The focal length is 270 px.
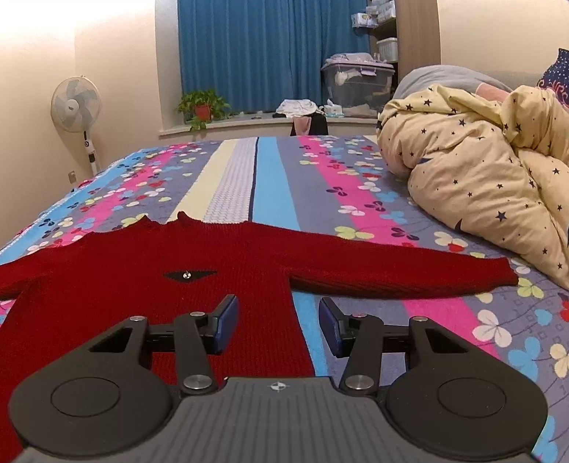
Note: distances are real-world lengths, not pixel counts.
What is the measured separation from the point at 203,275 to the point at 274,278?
0.111 m

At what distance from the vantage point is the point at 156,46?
5.245 ft

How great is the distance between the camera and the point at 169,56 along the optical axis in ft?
6.193

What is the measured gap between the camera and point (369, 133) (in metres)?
1.983

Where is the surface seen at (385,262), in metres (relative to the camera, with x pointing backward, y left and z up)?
(-0.420, -0.162, -0.050)

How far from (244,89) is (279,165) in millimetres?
1784

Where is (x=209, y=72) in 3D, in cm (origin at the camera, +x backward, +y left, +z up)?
(-226.0, 71.3, 153.1)

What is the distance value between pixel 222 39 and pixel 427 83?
7.197ft

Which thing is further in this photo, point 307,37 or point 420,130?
point 307,37

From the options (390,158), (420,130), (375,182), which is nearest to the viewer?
(420,130)

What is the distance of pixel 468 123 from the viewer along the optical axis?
0.527 meters

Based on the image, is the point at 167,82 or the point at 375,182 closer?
the point at 375,182

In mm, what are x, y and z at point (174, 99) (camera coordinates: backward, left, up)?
(-2110, 976, 1178)

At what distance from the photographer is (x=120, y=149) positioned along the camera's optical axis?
6.179 feet

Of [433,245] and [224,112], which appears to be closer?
[433,245]

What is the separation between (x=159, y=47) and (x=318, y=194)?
1.957 meters

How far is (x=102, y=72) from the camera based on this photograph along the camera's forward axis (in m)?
1.566

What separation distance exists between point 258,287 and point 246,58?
253.9cm

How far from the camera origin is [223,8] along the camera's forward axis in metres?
1.945

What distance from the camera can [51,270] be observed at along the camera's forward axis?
1.285 ft

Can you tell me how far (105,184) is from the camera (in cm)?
93.5

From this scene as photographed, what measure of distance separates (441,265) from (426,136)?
0.351 m

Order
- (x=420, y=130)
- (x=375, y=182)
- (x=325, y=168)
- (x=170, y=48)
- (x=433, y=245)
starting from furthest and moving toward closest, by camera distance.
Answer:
(x=170, y=48) > (x=325, y=168) > (x=375, y=182) > (x=420, y=130) > (x=433, y=245)
